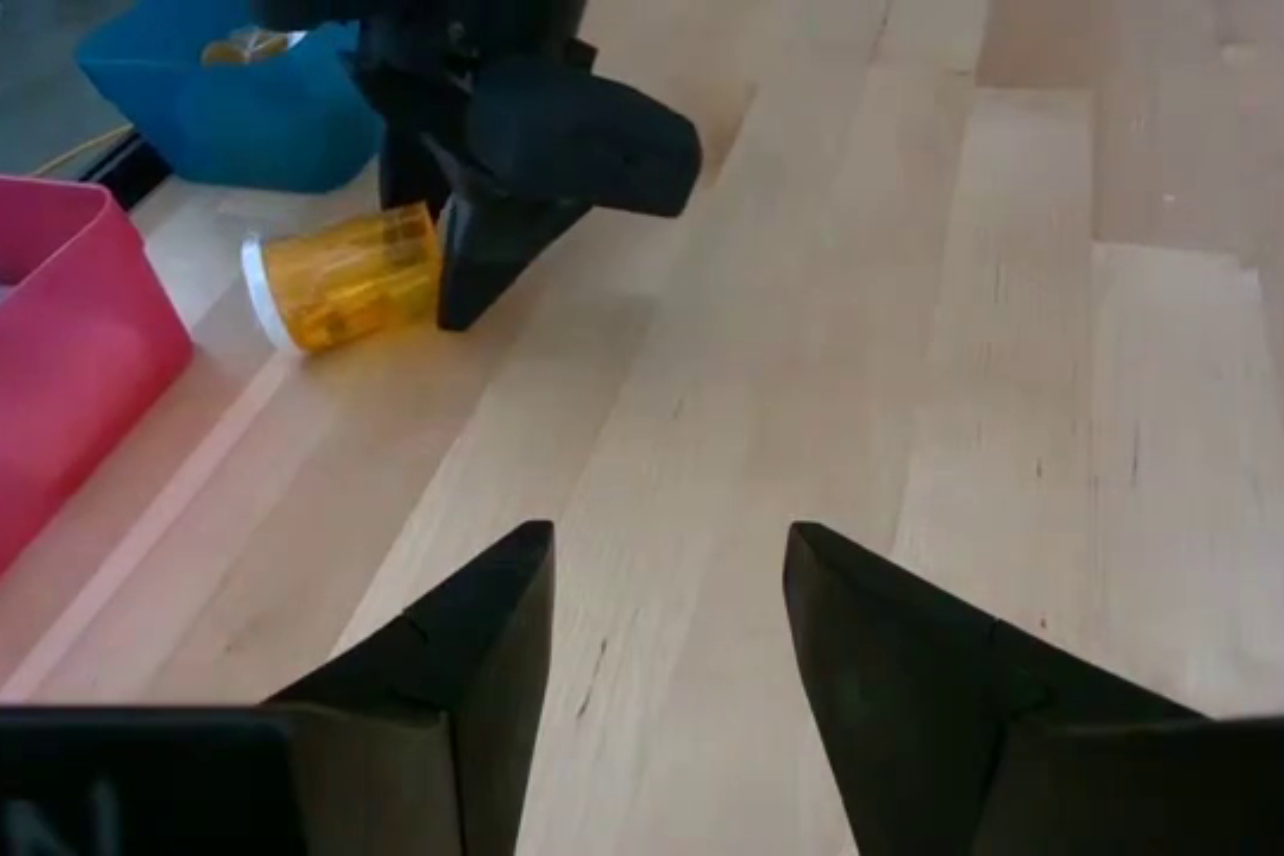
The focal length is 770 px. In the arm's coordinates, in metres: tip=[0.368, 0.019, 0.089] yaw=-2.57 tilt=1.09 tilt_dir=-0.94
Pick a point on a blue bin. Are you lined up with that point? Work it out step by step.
Blue bin: pixel (267, 127)
Spot straight below the gripper: (692, 798)
Offset right in the picture ≈ -0.168 m
Offset up in the picture ≈ 0.278 m
Picture right, in the arm's axes = (cos(yaw), sin(yaw)) = (cos(-2.57), sin(-2.57)) = (-0.841, -0.541)
Picture up, in the arm's axes = (-sin(yaw), cos(yaw)) = (0.541, -0.841)
Move = offset right × picture right + offset up × picture up = -0.168 × (-0.841, -0.541) + 0.278 × (0.541, -0.841) = (0.292, -0.143) m
Target = tip + move = (0.368, 0.019) + (0.292, -0.143) = (0.660, -0.124) m
Distance to move = √(0.292² + (-0.143)²) = 0.325 m
Lined up (within 0.02 m)? 0.325 ≥ 0.02, so no
